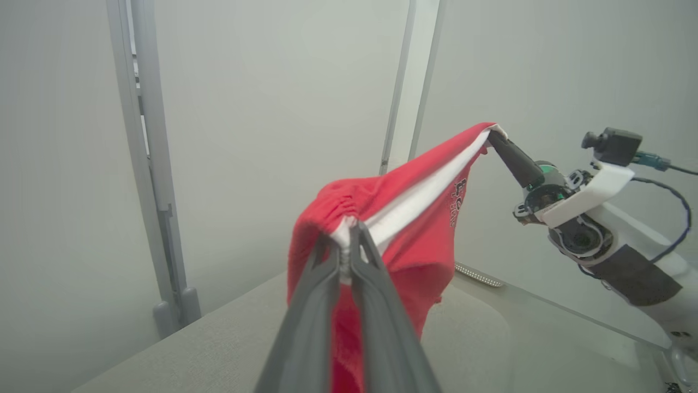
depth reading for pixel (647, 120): 60 centimetres
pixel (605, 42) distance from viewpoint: 62 centimetres
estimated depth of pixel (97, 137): 36 centimetres
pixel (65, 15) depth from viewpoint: 29 centimetres
